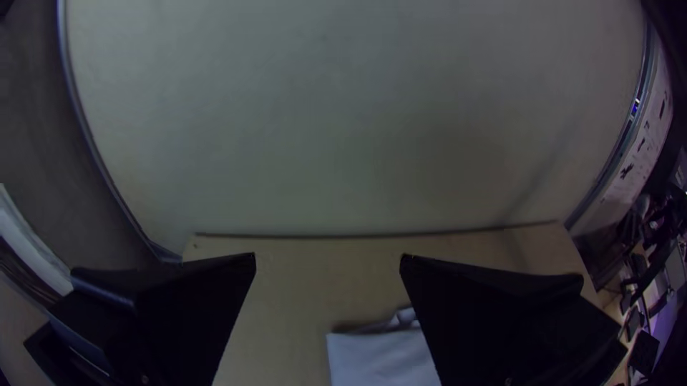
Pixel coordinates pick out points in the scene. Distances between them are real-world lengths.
The Euclidean distance from the spot at x=243, y=154 to the spot at x=162, y=211 measures 10.3 inches.
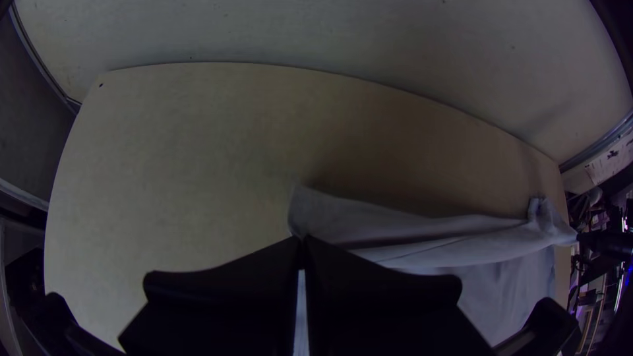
The Euclidean distance from the spot at x=122, y=198 to the spot at x=161, y=35 measures 7.9 inches.
